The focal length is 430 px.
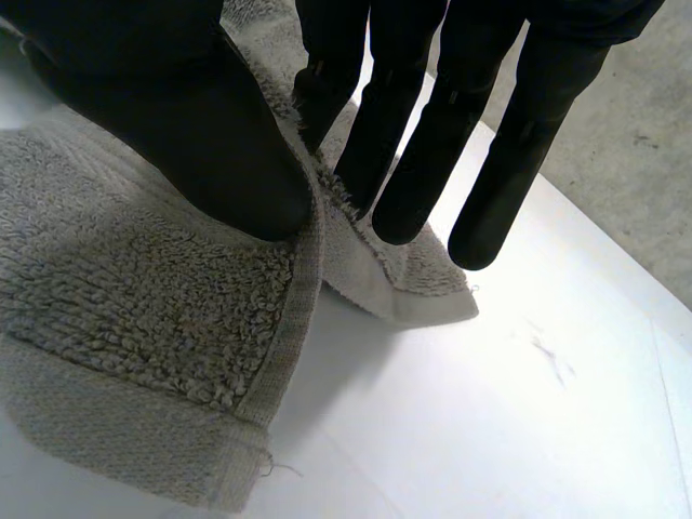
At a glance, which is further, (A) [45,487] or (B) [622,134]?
(B) [622,134]

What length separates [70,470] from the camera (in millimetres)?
104

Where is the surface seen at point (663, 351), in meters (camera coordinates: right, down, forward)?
(0.288, 0.086, 0.379)

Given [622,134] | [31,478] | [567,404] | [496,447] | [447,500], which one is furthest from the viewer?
[622,134]

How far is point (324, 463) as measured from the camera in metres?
0.139

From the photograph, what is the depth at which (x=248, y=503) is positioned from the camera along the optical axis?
119mm

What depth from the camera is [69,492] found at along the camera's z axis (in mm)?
102

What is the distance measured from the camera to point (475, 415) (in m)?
0.191

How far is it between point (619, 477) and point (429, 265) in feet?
0.480

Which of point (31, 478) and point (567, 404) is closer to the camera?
point (31, 478)

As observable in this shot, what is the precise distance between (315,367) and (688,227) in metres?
0.577

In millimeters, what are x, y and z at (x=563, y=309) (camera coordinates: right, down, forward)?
(165, 40, 315)

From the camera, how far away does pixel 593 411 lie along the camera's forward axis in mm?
246

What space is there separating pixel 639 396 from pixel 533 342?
10.4 cm

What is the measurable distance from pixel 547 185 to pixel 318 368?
0.508m

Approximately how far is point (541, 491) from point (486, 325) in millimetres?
87

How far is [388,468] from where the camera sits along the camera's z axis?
0.151 meters

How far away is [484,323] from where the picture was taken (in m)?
0.244

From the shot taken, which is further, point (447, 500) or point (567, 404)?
point (567, 404)

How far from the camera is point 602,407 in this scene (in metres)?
0.254

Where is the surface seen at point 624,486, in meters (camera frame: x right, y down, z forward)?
(0.145, 0.118, 0.217)

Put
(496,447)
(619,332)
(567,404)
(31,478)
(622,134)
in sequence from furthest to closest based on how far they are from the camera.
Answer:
1. (622,134)
2. (619,332)
3. (567,404)
4. (496,447)
5. (31,478)

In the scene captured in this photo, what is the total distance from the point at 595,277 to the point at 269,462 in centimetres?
38.9
